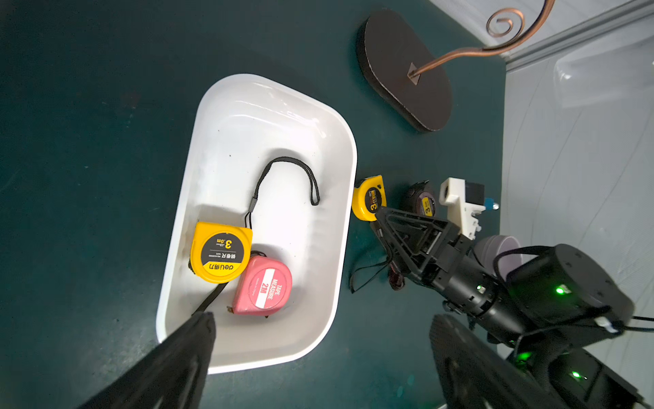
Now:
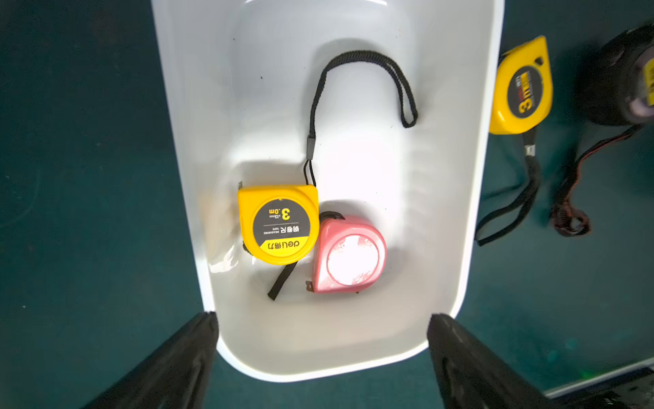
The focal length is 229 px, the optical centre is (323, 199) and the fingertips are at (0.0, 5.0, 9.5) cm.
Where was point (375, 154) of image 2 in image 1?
[293, 217]
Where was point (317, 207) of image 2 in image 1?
[251, 244]
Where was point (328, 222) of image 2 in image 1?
[255, 257]
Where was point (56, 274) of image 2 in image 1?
out of view
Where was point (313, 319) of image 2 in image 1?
[228, 336]
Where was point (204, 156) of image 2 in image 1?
[186, 193]
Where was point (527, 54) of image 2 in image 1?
[374, 181]
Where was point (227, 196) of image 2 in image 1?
[186, 225]
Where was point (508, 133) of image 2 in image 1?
[366, 219]
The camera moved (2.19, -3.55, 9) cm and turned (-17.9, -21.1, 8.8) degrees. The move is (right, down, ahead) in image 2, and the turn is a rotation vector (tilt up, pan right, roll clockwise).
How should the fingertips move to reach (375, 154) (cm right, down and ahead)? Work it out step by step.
Match in image 1: (293, 217)
Lens distortion: small, but non-square pixels can throw off triangulation
Estimated depth ≈ 18.4 cm
Right of the camera ≈ 4.2 cm
Down from the camera ≈ -3.4 cm
Offset = (right, down, depth) - fingertips = (4.2, -3.4, 18.4) - (0.0, 5.0, 9.5) = (4.2, -8.4, 8.9) cm
If I closed now, would that point be between the fingertips? no
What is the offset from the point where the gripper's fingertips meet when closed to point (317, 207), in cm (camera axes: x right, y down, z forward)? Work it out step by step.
Match in image 1: (251, 244)
Lens distortion: small, but non-square pixels can throw off triangulation
Estimated depth ≈ 16.4 cm
Right of the camera = (x - centre x) * depth / focal length = (317 - 323) * 16.4 / 229 = -0.4 cm
Down from the camera = (y - centre y) * depth / focal length = (207 - 199) * 16.4 / 229 = 0.6 cm
Offset = (right, down, depth) - fingertips = (-0.4, 0.6, 16.4) - (0.0, 5.0, 9.5) = (-0.4, -4.4, 6.9) cm
If I closed now, would that point be between the fingertips? no
